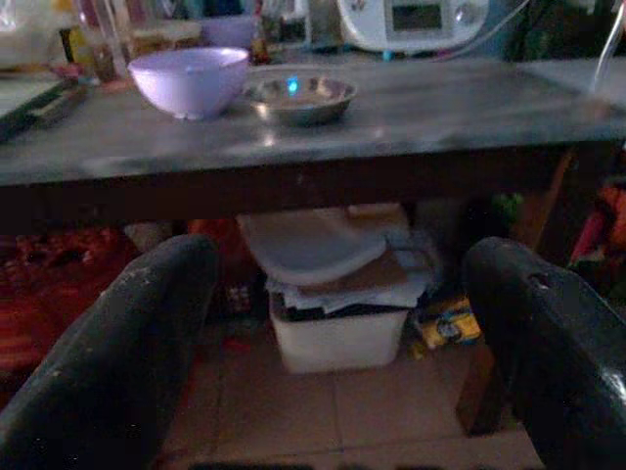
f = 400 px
### How far does the camera sit from the surface at <538, 407> (cm)? A rough figure will do.
~7 cm

### camera to the surface at <593, 318> distance pls
Measure in cm. A rough figure will do.
~6 cm

### Roughly how far is the surface at <593, 318> from the surface at <291, 335> in the actual scene (cm)? A rough figure will do.
~86 cm

### In this picture, how far from the camera is the surface at <75, 66> (cm)? A rough figure will do.
~61 cm

### Along the viewing direction, how far away is the surface at <478, 138> (cm)? A rough figure will do.
~41 cm

### The surface at <286, 387> closer than the surface at <544, 276>? (Y/N)
N

### Looking at this photo, what's the depth of the surface at <291, 335> (cm)? A rough figure will do.
~89 cm

